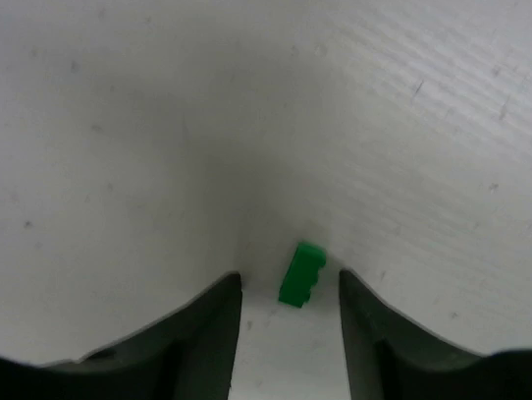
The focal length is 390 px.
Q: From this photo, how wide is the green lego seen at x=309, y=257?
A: 1.2 cm
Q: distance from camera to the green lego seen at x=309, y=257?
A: 14.2 cm
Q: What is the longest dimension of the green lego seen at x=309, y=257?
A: 2.4 cm
